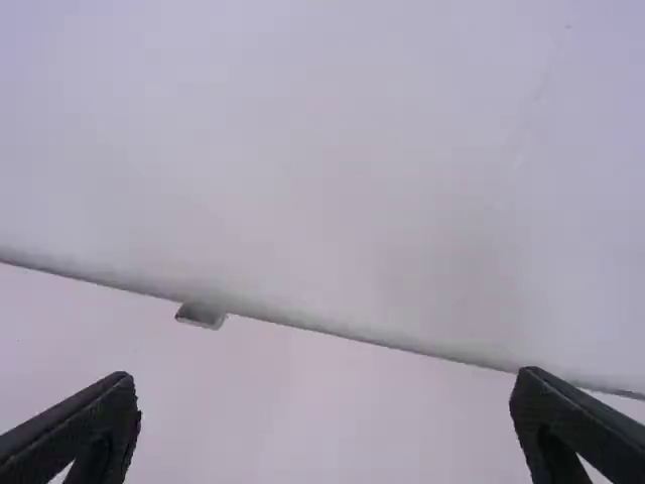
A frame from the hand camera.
Query: What's the straight distance from pixel (359, 237) over to pixel (203, 247)?
[A] 206 mm
[B] 117 mm
Result: A
Query: closer to camera: pixel (438, 152) or pixel (62, 194)?
[A] pixel (62, 194)
[B] pixel (438, 152)
Result: B
Query: camera to pixel (367, 465) distance pls
[A] 246 mm
[B] 411 mm
[C] 88 mm
[D] 147 mm
Result: B
Query: How far would I have to move to get from pixel (62, 194) to pixel (438, 152) in a straight line?
[A] 276 mm
[B] 465 mm
[C] 782 mm
Result: B
